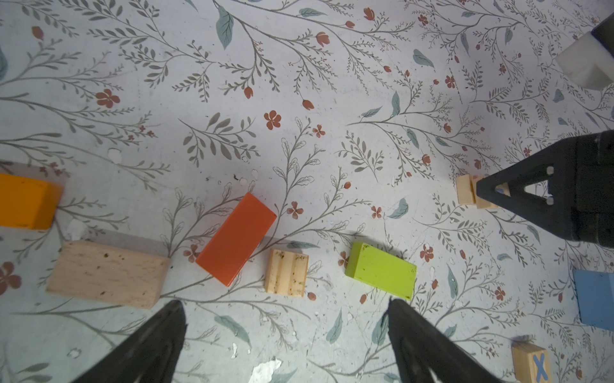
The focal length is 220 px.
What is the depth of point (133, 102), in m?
0.169
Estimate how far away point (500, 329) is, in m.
0.231
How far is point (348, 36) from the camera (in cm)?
23.7
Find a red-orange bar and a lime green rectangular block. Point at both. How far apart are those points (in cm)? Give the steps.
Red-orange bar: pixel (222, 258), depth ≈ 15.6 cm
Lime green rectangular block: pixel (374, 267), depth ≈ 18.6 cm
Offset across the image ≈ 12.2 cm
Depth offset = 18.6 - 15.6 = 3.0 cm
Straight-line distance = sqrt(offset across the image^2 + depth offset^2) = sqrt(12.2^2 + 3.0^2) = 12.6 cm
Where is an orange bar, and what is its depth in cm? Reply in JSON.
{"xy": [35, 192], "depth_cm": 13.3}
